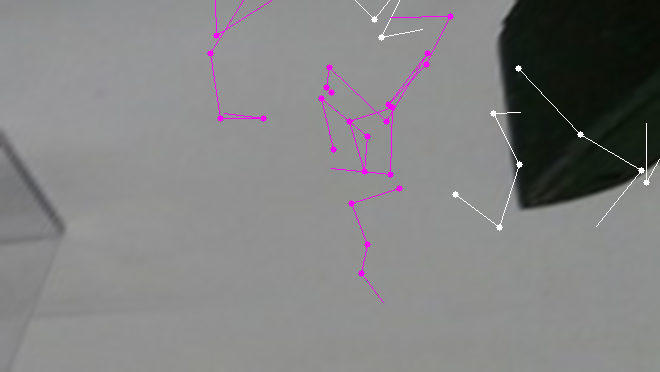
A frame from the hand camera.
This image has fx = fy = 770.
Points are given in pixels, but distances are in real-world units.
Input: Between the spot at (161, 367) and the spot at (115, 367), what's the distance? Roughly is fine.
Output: Close to 2 centimetres.
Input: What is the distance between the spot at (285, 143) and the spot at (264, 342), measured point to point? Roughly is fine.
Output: 11 centimetres or so.
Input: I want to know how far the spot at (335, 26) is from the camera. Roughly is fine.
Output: I'd say 21 centimetres.
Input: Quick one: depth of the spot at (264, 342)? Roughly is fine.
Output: The camera is 32 centimetres from the spot at (264, 342).
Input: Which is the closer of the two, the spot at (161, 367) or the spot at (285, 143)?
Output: Closer: the spot at (285, 143)
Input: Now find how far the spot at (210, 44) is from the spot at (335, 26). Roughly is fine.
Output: I get 4 centimetres.
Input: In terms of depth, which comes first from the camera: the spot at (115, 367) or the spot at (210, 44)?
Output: The spot at (210, 44) is in front.
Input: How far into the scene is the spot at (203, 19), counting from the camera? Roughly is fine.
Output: Somewhere near 21 centimetres.
